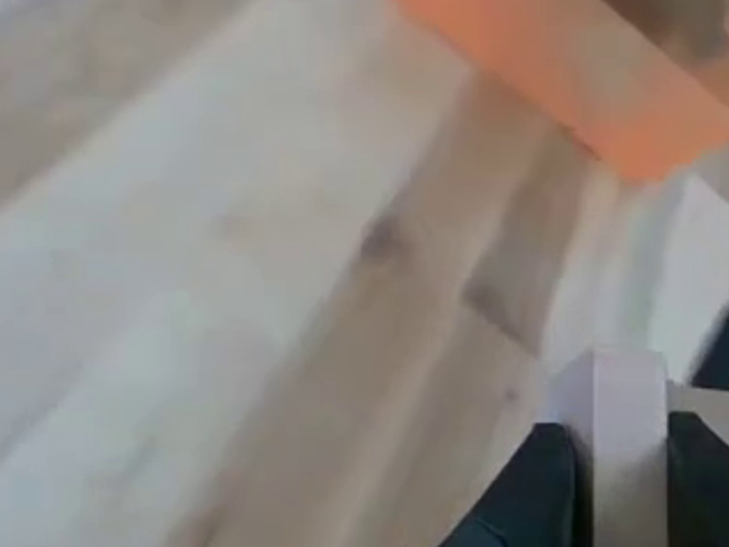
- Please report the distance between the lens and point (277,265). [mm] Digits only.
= 263
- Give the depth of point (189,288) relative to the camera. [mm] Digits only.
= 245
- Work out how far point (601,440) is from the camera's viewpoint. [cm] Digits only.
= 8.9
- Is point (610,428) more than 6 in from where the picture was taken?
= no
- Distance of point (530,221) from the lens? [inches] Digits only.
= 12.9
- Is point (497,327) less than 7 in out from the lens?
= no
